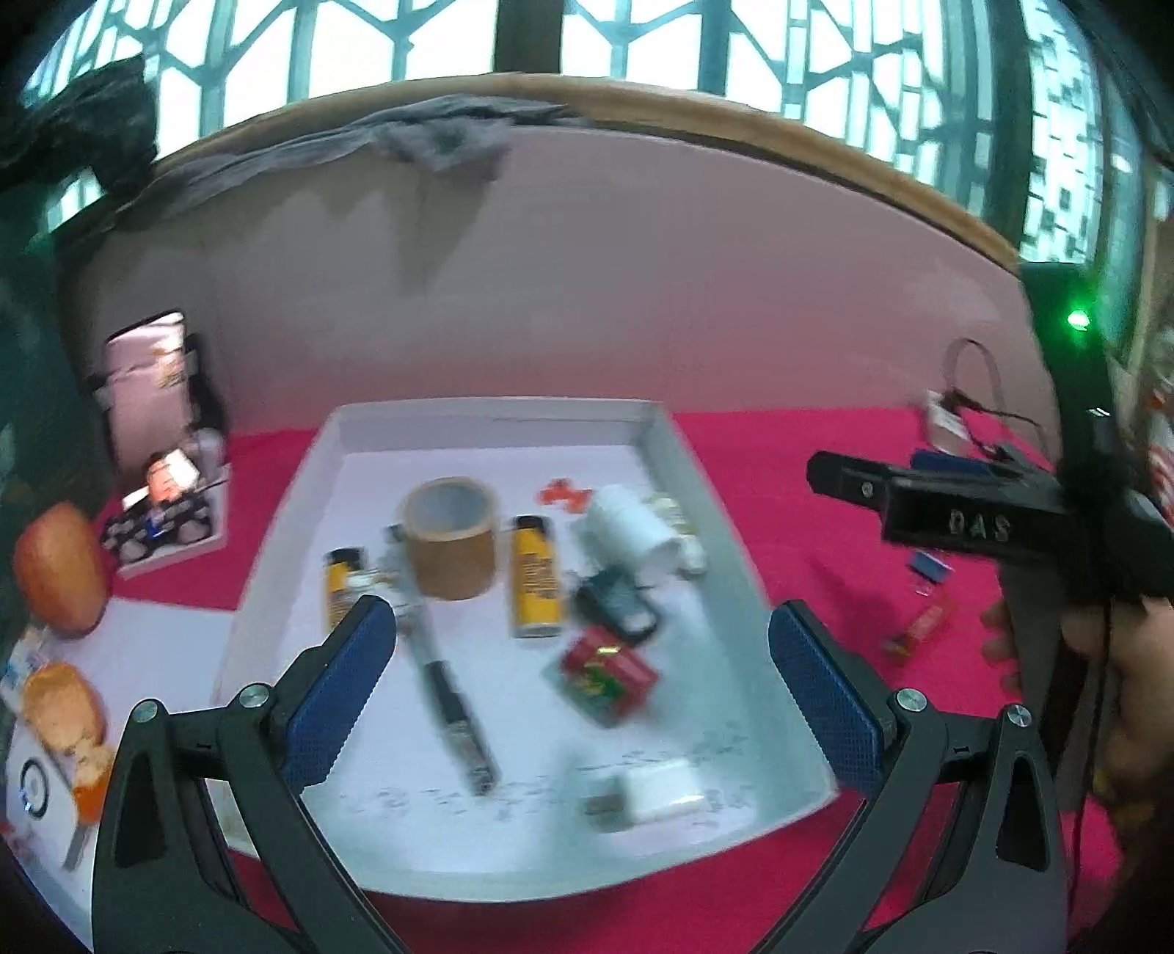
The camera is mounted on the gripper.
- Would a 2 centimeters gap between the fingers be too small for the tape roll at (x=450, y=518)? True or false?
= true
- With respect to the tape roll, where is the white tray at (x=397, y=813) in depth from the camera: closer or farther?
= closer
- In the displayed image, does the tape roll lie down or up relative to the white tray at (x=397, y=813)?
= up
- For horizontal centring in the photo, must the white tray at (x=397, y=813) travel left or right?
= right
